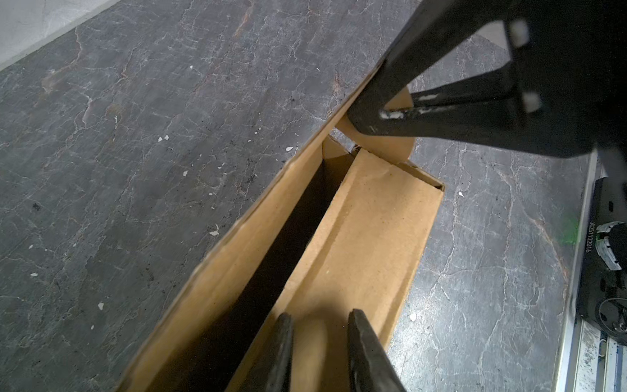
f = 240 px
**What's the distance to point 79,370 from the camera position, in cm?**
21.4 centimetres.

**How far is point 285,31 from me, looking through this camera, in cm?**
37.4 centimetres.

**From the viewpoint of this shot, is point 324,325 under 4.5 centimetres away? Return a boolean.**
False

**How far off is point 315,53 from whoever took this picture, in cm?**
36.5 centimetres.

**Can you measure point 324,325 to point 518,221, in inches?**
13.0 inches.

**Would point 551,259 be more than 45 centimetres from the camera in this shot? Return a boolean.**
False

